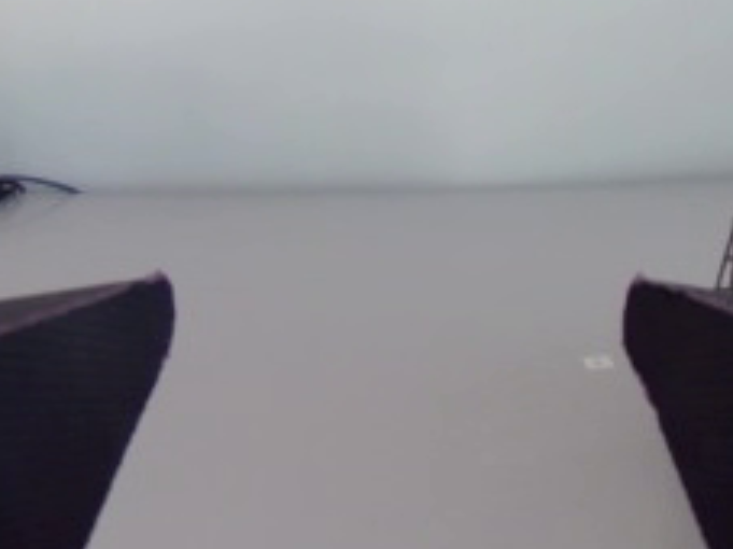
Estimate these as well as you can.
Depth comparison of the spot at pixel 50,447 and the spot at pixel 537,95: the farther is the spot at pixel 537,95.
The picture puts the spot at pixel 705,176 at a depth of 31.9 inches.
Relative to the camera, the spot at pixel 540,414 sits at a depth of 16.2 inches.
The spot at pixel 59,201 lies at roughly 30.9 inches from the camera.
The depth of the spot at pixel 205,418 is 16.5 inches.
Seen from the camera, the spot at pixel 663,88 lies at a depth of 30.3 inches.
